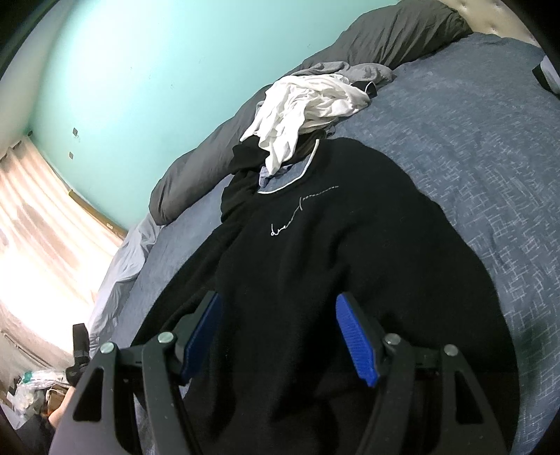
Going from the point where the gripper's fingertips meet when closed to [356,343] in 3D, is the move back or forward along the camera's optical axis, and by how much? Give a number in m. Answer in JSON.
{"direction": "back", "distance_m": 0.049}

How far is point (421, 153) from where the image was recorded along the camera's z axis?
228mm

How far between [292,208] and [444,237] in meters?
0.215

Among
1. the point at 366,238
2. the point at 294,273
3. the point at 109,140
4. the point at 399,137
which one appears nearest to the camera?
the point at 366,238

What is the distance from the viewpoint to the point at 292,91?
456 mm

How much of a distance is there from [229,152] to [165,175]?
0.488 meters

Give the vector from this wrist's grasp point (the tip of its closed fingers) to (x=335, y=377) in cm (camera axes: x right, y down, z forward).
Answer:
(4.2, 6.8, 0.8)

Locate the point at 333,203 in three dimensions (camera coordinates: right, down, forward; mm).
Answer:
(61, -43, 239)

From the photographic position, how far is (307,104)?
43.2 centimetres

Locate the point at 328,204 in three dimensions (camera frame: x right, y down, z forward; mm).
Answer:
(56, -43, 244)

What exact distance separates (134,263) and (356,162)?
1.223 meters

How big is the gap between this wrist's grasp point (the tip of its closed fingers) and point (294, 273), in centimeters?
8.9

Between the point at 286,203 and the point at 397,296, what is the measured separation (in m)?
0.240

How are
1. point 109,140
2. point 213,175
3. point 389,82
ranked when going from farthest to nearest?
point 109,140, point 213,175, point 389,82

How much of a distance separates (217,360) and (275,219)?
0.720ft

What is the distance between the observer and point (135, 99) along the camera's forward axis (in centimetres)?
80.7

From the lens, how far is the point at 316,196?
27.0 centimetres

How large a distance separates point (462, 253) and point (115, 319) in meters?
1.208

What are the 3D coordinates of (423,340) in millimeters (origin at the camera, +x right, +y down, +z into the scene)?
(94, 64, 106)

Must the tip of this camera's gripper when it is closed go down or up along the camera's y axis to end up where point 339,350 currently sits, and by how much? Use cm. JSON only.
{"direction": "down", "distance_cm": 5.0}

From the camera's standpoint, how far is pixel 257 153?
1.803ft

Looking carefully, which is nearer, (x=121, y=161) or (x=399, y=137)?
(x=399, y=137)

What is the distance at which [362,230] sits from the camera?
190 mm

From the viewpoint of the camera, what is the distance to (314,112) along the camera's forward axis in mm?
447

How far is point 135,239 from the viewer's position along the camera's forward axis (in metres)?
1.138

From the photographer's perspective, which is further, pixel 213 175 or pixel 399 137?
pixel 213 175

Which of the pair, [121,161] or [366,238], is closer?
[366,238]
